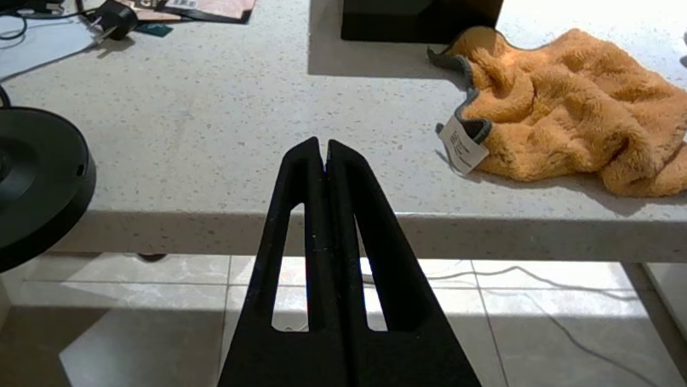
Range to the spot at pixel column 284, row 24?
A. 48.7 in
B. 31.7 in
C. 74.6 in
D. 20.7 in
D
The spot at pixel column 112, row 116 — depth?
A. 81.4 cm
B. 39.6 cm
B
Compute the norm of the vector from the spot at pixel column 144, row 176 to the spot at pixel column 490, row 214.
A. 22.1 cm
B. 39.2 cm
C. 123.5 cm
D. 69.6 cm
A
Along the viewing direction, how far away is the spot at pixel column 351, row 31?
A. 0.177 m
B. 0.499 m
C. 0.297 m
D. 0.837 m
B
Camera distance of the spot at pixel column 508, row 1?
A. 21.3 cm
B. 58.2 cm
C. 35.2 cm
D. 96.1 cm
B
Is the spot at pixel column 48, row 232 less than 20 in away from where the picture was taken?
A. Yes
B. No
A
